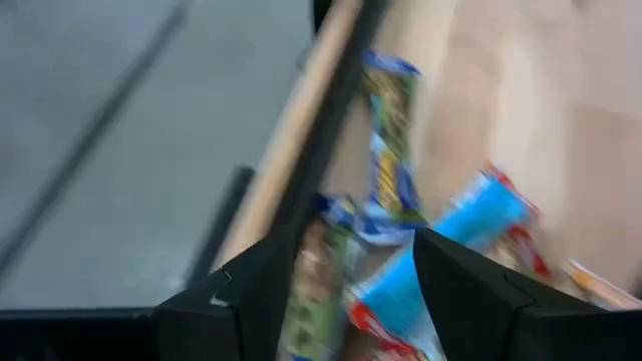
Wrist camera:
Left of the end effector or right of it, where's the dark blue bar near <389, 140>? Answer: right
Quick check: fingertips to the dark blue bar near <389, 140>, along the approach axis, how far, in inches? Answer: around 3.4 inches
